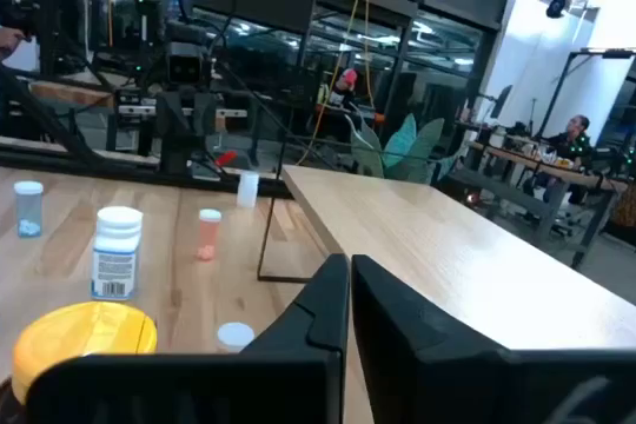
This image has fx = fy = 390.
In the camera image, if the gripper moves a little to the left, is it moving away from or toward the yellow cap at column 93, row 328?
Toward.
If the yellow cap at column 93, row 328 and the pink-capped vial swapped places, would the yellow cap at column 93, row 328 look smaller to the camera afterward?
Yes.
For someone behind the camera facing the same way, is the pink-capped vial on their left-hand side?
Yes.
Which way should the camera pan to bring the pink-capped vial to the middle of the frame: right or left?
Left.
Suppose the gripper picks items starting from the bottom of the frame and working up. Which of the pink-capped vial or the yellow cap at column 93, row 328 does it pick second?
The pink-capped vial.
